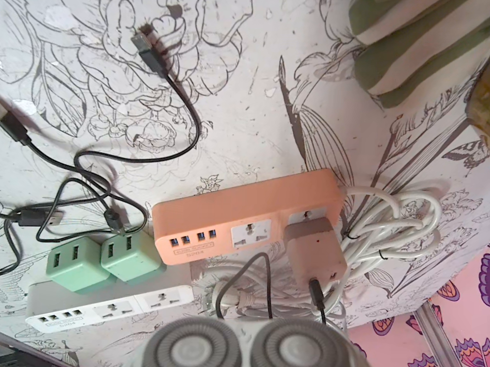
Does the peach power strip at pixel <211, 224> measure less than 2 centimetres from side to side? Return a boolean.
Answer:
false
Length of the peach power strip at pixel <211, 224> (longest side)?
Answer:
15.4 centimetres
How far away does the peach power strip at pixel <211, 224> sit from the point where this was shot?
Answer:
26.6 centimetres
